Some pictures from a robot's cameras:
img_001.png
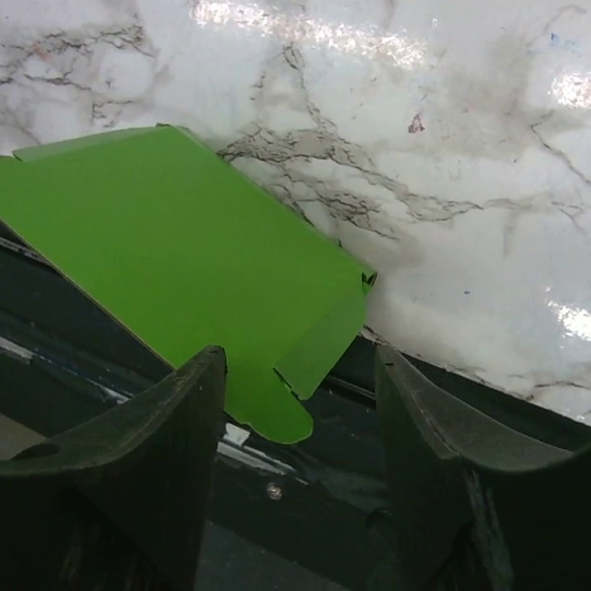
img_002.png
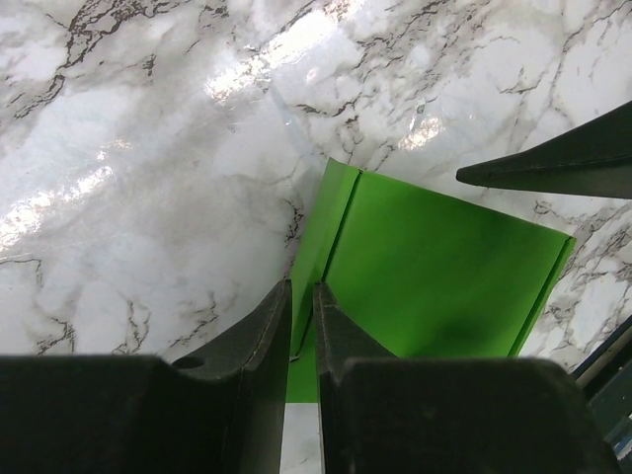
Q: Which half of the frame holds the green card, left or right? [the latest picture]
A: right
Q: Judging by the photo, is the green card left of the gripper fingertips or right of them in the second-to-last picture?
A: left
